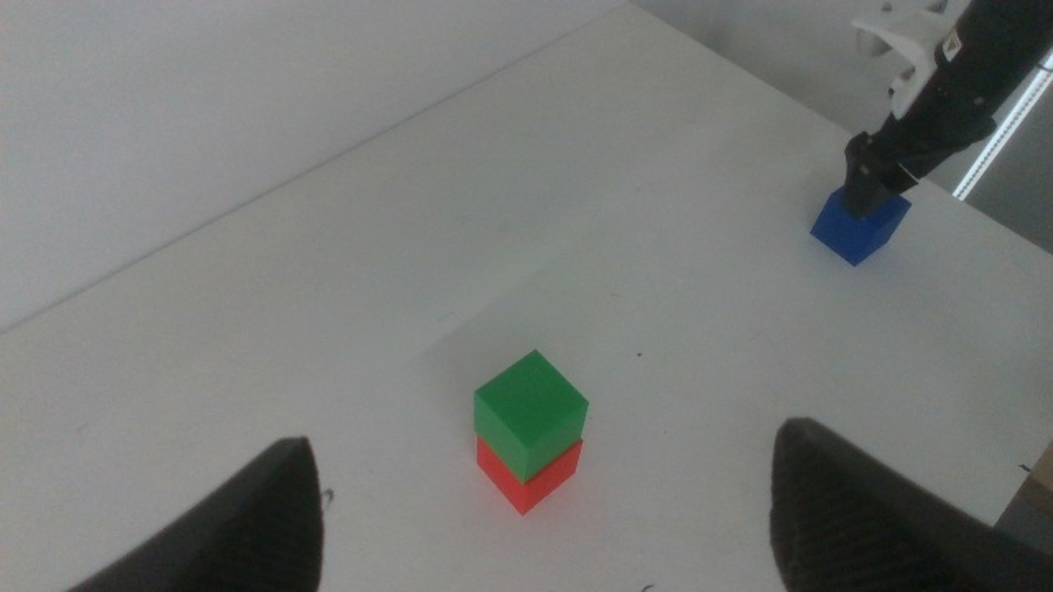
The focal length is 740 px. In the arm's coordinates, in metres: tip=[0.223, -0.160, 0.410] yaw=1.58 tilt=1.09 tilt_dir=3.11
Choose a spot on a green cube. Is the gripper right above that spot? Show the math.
Green cube: pixel (532, 408)
Going straight down, the gripper lands: below the image
Error right in the image ≈ 0.015 m
Error up in the image ≈ 0.180 m
Image right, in the arm's axes = (cos(yaw), sin(yaw)) = (cos(1.58), sin(1.58)) = (-0.009, 1.000)
Image up, in the arm's axes = (-sin(yaw), cos(yaw)) = (-1.000, -0.009)
Move = error right × image right + error up × image up = 0.015 × (-0.009, 1.000) + 0.180 × (-1.000, -0.009) = (-0.180, 0.013) m
New position = tip + move = (0.223, -0.160) + (-0.180, 0.013) = (0.043, -0.147) m
Distance to move = √((-0.180)² + 0.013²) = 0.180 m
Lined up (within 0.02 m)? 0.180 ≥ 0.02, so no
